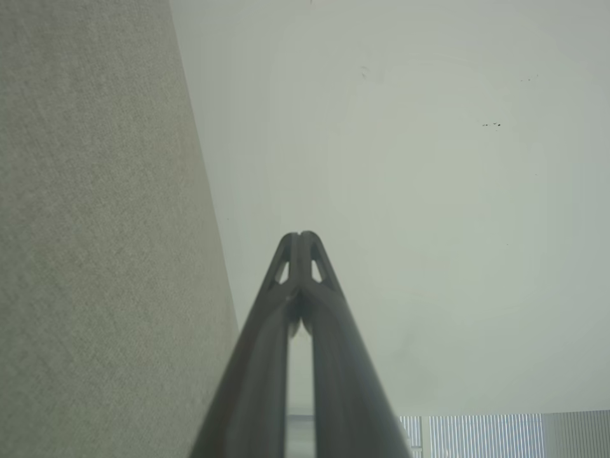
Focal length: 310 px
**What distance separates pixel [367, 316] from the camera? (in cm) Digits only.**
92.3

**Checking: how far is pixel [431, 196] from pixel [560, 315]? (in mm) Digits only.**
619

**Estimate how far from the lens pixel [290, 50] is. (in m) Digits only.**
0.521

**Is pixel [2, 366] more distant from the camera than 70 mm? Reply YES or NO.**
YES

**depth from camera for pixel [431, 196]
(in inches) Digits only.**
27.4

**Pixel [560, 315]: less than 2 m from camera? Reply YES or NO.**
YES

